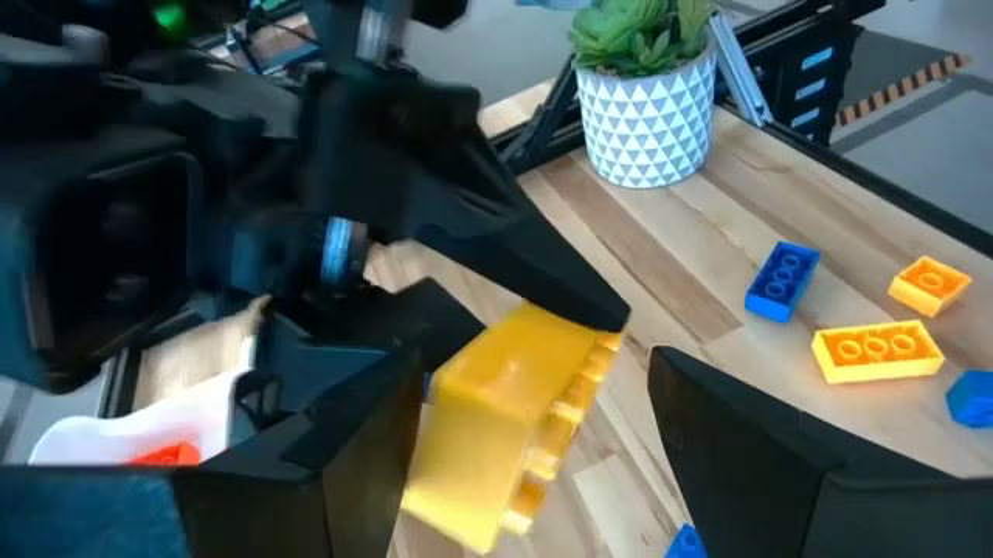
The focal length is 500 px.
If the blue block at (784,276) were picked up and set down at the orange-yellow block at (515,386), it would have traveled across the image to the left.
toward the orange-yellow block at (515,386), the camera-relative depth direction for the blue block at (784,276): closer
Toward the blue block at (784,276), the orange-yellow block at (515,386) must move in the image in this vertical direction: up.
